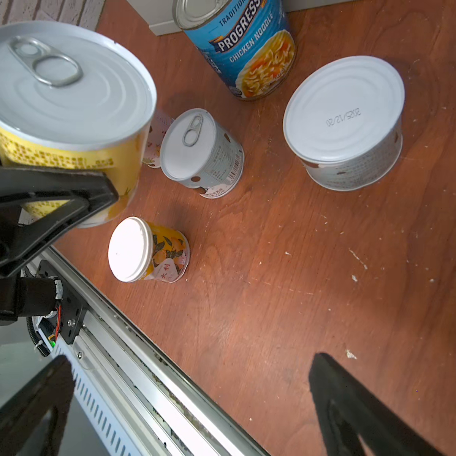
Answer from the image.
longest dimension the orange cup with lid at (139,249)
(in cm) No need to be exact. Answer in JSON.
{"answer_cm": 9}
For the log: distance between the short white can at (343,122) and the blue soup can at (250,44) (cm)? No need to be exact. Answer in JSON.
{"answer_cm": 12}
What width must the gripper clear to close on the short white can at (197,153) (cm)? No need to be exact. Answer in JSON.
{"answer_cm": 10}
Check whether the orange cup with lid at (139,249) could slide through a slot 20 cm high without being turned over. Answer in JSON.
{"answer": true}
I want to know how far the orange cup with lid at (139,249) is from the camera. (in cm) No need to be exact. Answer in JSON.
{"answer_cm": 27}
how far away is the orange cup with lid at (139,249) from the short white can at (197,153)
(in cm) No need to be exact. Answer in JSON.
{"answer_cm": 11}
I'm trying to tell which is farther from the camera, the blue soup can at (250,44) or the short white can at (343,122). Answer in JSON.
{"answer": "blue soup can"}
